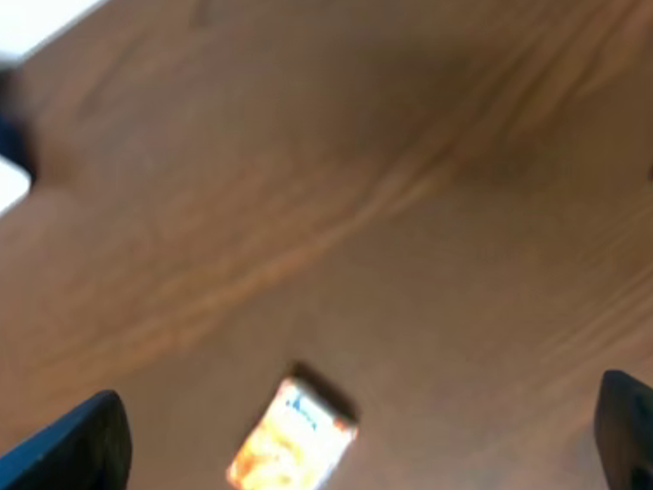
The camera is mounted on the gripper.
Not the pixel distance, the real one: how far is the spot at pixel (501, 262) from the spot at pixel (149, 430) (mm)?
283 mm

Find the depth of the spot at pixel (222, 376). Report lengths in mm.
418 mm

Please report the distance between the lens and the spot at pixel (149, 430). Report lengths in mm.
426 mm

Which one's nearer, the spot at pixel (484, 409) or the spot at pixel (94, 186)?
The spot at pixel (484, 409)

Measured from the camera, is the spot at pixel (191, 12) farther than the spot at pixel (501, 262)?
Yes

Checking: how far is the spot at pixel (484, 409) from the spot at pixel (487, 433) (mm)?
15 mm

